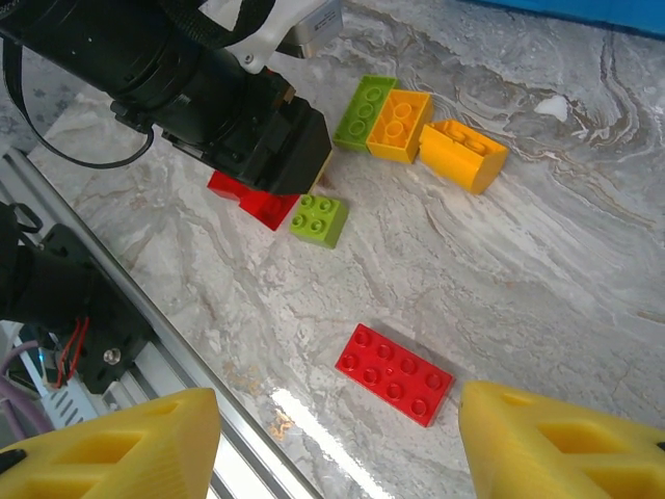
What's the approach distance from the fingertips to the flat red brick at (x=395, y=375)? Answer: Around 111 millimetres forward.
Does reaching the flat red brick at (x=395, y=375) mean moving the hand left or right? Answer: My answer: right.
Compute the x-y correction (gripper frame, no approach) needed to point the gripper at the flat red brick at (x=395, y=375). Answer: Move 35 millimetres right and 93 millimetres down.
